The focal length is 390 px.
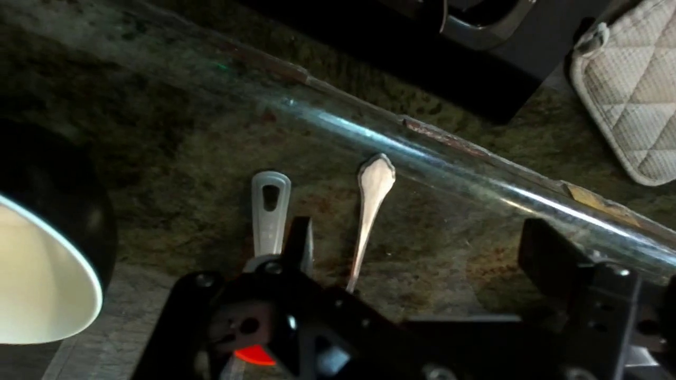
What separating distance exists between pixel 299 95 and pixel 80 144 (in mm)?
111

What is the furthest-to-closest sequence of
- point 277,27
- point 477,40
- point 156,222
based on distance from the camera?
1. point 277,27
2. point 477,40
3. point 156,222

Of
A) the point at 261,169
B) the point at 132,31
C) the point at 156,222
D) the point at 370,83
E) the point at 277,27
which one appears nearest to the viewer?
the point at 132,31

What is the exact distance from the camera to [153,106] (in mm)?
178

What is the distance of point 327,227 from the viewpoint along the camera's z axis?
22.9cm

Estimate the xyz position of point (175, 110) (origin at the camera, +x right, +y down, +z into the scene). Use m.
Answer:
(-0.077, -0.038, 0.179)

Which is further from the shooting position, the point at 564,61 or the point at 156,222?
the point at 564,61

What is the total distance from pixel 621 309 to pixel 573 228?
0.165 meters

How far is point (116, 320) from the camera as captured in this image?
294 mm

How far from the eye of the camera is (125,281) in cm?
26.1

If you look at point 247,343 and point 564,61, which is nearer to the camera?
point 247,343

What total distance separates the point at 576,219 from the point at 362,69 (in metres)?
0.206

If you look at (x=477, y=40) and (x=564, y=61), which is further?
(x=564, y=61)

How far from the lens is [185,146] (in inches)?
7.55

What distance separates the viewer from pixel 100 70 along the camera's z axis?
0.167 metres

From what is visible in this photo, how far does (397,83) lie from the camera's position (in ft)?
1.149

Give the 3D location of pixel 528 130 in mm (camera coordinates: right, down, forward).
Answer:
(185, -60, 383)

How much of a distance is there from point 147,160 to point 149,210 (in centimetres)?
3.6

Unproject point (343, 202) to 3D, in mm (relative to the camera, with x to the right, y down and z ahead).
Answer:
(1, 6, 217)

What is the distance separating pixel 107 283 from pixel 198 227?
0.066m

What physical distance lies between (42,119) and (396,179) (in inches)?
6.85

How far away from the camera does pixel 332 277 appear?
0.259 m

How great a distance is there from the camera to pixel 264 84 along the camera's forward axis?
182 millimetres
